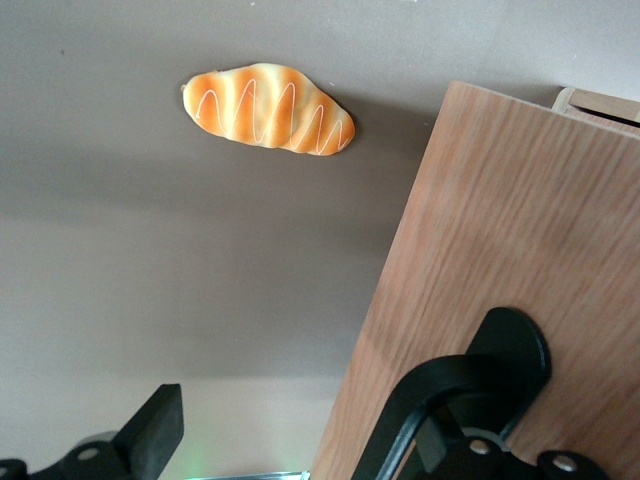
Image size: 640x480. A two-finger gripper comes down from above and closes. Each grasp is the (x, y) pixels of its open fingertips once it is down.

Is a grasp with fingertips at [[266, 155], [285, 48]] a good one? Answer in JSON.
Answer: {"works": true}

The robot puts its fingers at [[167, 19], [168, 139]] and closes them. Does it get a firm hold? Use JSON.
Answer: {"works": false, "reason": "misses"}

